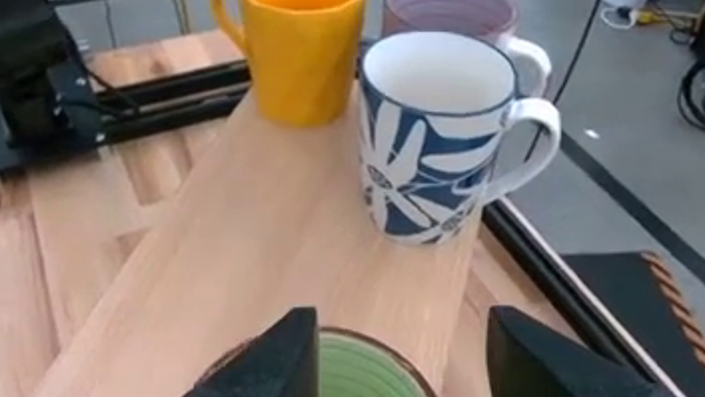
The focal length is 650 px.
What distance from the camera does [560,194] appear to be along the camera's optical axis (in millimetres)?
2006

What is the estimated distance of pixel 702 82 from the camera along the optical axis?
97.60 inches

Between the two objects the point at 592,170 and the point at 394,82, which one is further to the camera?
the point at 592,170

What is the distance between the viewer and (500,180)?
15.56 inches

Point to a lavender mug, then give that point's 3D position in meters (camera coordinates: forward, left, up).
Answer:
(452, 4), at (0.432, -0.066, 0.127)

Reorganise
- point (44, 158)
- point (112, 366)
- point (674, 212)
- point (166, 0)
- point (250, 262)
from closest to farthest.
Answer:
point (112, 366), point (250, 262), point (44, 158), point (674, 212), point (166, 0)

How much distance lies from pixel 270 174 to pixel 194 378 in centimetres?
16.1

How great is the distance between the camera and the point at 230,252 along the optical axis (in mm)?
394

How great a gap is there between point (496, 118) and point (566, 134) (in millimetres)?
2009

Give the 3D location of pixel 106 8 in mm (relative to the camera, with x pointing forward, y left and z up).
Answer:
(2587, 976, 752)

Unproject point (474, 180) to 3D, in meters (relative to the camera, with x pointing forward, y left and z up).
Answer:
(0.367, -0.068, 0.010)

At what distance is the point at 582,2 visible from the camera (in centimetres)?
287.8

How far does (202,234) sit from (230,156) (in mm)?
74

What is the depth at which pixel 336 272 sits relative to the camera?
388 millimetres

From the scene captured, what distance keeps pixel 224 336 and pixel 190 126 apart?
40.9 centimetres

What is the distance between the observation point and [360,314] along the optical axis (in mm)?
367

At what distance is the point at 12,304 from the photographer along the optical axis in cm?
53.6

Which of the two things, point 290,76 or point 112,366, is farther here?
point 290,76
